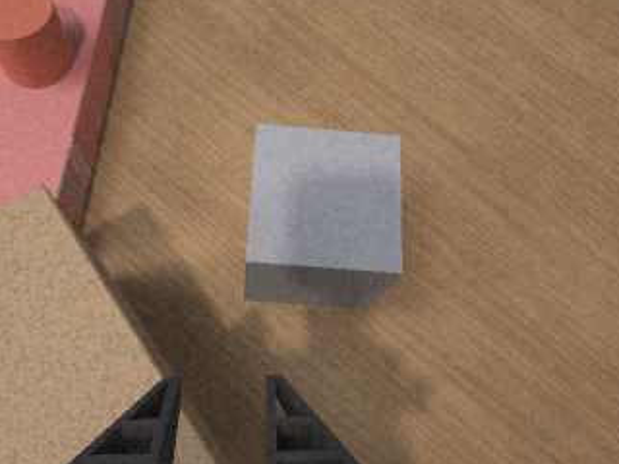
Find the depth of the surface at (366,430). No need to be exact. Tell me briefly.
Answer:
It's 24 cm away.
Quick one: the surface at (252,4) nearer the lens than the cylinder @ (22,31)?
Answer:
Nope
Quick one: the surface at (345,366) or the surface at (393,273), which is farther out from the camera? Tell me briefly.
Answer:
I'd go with the surface at (345,366).
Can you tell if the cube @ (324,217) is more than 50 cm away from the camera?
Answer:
Nope
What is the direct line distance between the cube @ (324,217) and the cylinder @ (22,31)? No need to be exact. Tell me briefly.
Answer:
About 14 cm apart.
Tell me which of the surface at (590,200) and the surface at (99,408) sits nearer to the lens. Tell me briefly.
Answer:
That would be the surface at (99,408).
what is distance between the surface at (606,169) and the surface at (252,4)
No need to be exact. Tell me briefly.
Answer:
approx 21 cm
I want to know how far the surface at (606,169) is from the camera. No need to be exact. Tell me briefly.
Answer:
About 30 cm from the camera.
